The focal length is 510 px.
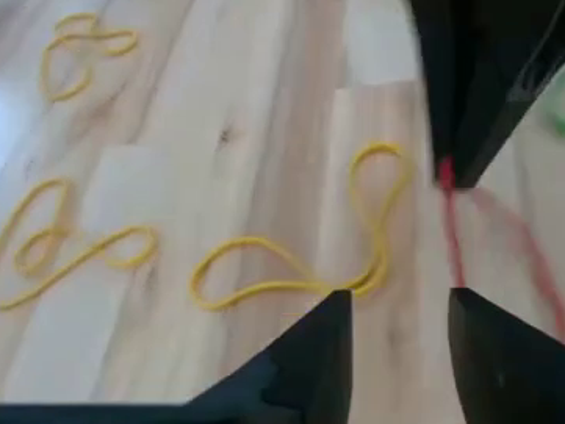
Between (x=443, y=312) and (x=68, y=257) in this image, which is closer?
(x=443, y=312)

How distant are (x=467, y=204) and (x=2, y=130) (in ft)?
0.944

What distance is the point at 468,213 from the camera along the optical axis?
0.686ft

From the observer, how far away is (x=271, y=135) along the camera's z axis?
27.2 cm

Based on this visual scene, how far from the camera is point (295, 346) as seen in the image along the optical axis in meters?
0.077

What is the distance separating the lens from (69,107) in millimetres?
338

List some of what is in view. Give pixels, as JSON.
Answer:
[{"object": "band", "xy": [536, 273]}]

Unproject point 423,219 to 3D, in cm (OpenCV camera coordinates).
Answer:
(6.2, 0.3, 21.4)

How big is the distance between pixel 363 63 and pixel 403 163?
7.8 cm

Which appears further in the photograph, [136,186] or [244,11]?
[244,11]

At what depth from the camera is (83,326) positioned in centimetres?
23.8

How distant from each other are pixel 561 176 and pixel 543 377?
0.171 m

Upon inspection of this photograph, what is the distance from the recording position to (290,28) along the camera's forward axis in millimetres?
320

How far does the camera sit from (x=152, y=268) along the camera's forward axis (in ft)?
0.802

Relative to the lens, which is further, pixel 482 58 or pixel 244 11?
pixel 244 11

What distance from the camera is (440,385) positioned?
0.570 feet

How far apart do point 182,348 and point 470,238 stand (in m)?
0.128

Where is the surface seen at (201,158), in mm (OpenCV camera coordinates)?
(-41, -28, 277)
